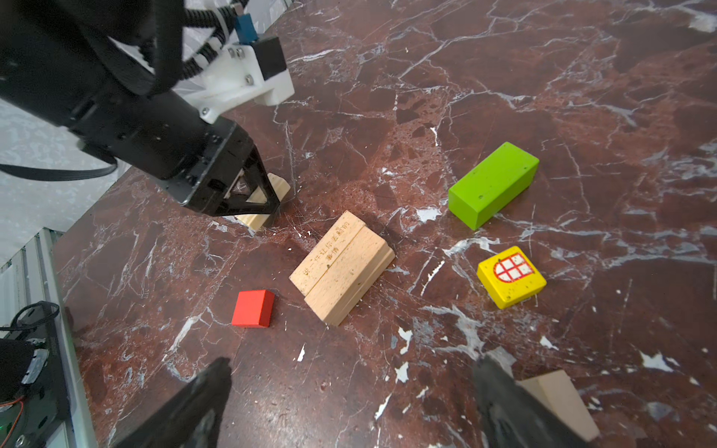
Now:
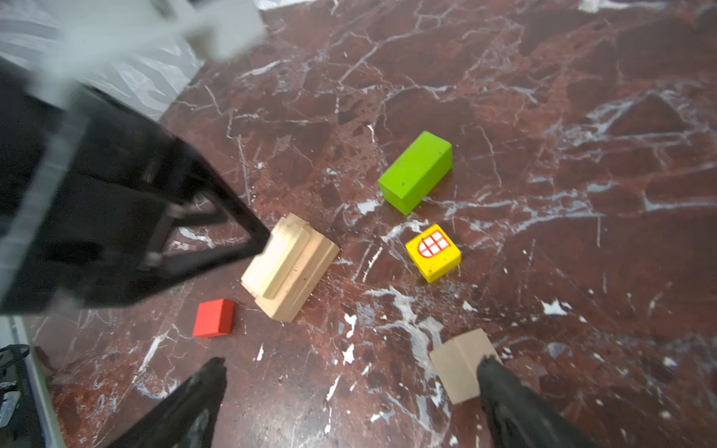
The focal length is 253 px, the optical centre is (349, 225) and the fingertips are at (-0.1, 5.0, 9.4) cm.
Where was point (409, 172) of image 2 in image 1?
[488, 185]
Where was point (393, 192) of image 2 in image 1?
[468, 204]
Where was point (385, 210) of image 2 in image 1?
[449, 221]
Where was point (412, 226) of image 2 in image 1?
[480, 243]
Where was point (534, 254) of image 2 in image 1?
[631, 296]
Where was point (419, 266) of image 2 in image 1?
[494, 289]
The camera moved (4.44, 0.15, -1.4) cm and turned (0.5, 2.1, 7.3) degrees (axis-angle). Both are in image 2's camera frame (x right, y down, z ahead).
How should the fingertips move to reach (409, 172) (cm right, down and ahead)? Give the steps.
Same point in image 1: (488, 185)
Lens distortion: small
Corrected for the turn = (488, 185) rotated by (-0.5, -2.1, -7.3) degrees = (470, 172)
Shift in x = 470 - 409 = 61 px
Pixels from centre = 470 - 349 = 121 px
Depth = (focal length · move right - pixels from centre · move ahead) / shift = (253 · 4.44 - 121 · (-1.4)) / 61 = (1123.32 - (-169.4)) / 61 = 1292.72 / 61 = 21.2 cm
Right of the camera ≈ 5.1 cm
Down from the camera ≈ -4.2 cm
From the fingertips = (right, down, depth) - fingertips = (5.1, -4.2, 21.2) - (-0.1, 5.0, 9.4) = (5.2, -9.2, 11.8) cm
Between the fingers? no
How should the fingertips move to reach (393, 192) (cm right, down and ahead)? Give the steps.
Same point in image 1: (468, 204)
Lens distortion: small
Corrected for the turn = (468, 204) rotated by (-0.5, -2.1, -7.3) degrees = (453, 192)
Shift in x = 453 - 393 = 60 px
Pixels from centre = 453 - 349 = 104 px
Depth = (focal length · move right - pixels from centre · move ahead) / shift = (253 · 4.44 - 104 · (-1.4)) / 60 = (1123.32 - (-145.6)) / 60 = 1268.92 / 60 = 21.1 cm
Right of the camera ≈ 3.7 cm
Down from the camera ≈ -2.6 cm
From the fingertips = (right, down, depth) - fingertips = (3.7, -2.6, 21.1) - (-0.1, 5.0, 9.4) = (3.8, -7.6, 11.7) cm
Between the fingers? no
